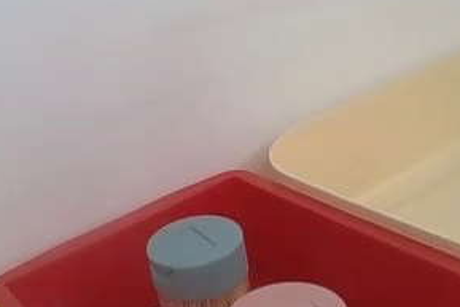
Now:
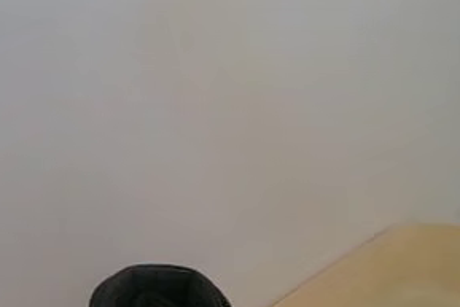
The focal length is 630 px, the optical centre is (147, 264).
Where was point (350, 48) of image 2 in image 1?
out of view
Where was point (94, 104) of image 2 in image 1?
out of view
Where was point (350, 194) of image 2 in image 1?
out of view
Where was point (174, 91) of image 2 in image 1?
out of view
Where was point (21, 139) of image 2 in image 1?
out of view
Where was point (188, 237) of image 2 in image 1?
out of view
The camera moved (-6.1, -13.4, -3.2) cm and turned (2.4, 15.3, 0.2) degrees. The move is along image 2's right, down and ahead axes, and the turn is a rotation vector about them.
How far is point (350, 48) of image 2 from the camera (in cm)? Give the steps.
Same point in image 1: out of view, so can't triangulate
Depth by eye ≈ 46.3 cm
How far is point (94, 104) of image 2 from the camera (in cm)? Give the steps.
Same point in image 1: out of view, so can't triangulate
Depth by eye ≈ 33.9 cm
